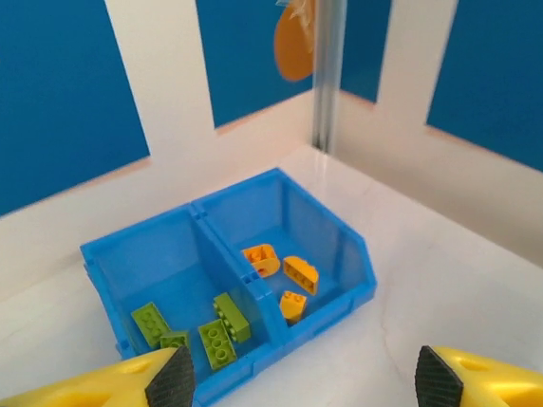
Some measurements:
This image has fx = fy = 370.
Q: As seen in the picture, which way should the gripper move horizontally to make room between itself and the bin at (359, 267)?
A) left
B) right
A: A
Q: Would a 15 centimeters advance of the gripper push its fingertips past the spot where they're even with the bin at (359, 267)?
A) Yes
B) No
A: B
